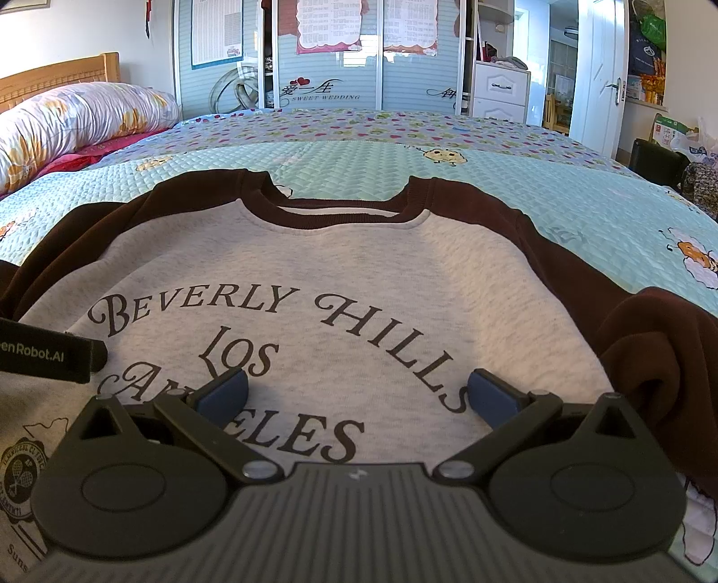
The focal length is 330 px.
In the actual world, the grey sweatshirt at (341, 278) is how far from point (535, 35)? Roughly is fine. Tell me briefly.

Approximately 3.4 metres.

Are the camera and the grey sweatshirt at (341, 278) less than 0.25 metres apart? (yes/no)

yes

Given point (308, 164) and the sliding-door wardrobe at (323, 58), return the one farther from the camera. Answer in a sentence.

The more distant is the sliding-door wardrobe at (323, 58).

What is the depth value of point (288, 51)? Roughly is fine. Tell me briefly.

Approximately 1.7 metres.

Point (623, 155) is how far from the sliding-door wardrobe at (323, 58)? Roughly is fine. Tell me briefly.

2.2 metres or so.

How far does point (491, 164) lie from the point of view of this shot? Roughly is fine. Tell me briefly.

Roughly 0.5 metres from the viewpoint.

